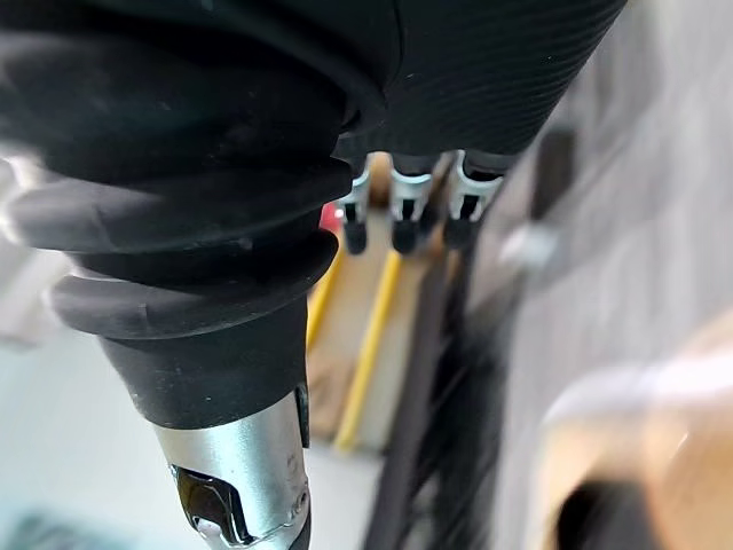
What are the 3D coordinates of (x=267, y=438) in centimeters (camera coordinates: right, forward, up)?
(-2.2, 8.4, -3.7)

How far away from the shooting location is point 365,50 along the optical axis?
5.2 centimetres

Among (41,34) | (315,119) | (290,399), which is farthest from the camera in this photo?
(290,399)

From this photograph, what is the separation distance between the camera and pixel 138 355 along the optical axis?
68 millimetres

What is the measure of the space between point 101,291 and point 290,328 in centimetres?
3.8

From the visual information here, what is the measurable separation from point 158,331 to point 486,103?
0.077 m

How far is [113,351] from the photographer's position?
0.232ft

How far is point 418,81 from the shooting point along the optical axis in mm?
64

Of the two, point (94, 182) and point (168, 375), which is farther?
point (168, 375)

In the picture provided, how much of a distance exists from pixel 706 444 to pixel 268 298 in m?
0.266

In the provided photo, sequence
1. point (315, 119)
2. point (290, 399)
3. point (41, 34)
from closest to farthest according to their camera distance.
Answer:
point (41, 34), point (315, 119), point (290, 399)

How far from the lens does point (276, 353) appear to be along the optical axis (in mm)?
80

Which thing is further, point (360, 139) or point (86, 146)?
point (360, 139)

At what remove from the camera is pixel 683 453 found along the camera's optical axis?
0.650ft

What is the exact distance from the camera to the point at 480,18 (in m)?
0.075

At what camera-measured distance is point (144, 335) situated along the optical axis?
0.061 m

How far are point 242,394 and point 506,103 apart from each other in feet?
0.274

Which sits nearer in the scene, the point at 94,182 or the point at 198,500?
the point at 94,182

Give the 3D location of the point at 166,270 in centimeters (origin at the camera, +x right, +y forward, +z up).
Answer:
(-3.4, 6.1, 0.3)

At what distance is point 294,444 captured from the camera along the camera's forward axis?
0.094m

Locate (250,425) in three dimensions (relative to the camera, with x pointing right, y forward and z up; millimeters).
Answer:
(-25, 81, -32)

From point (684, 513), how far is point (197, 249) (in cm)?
28.2

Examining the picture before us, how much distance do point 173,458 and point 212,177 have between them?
6.9cm
